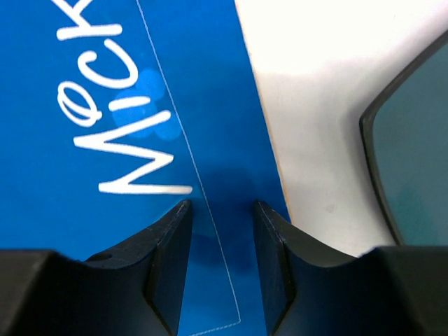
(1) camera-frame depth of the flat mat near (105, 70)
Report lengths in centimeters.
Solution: About 14.0 cm.
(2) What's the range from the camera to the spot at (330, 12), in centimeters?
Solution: About 13.5 cm.
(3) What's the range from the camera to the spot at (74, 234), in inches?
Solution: About 6.1 in.
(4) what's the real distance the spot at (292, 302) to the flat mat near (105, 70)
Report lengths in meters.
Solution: About 0.134 m.
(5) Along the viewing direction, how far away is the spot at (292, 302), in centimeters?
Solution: About 6.2 cm.
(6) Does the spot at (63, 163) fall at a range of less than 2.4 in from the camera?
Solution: Nope.
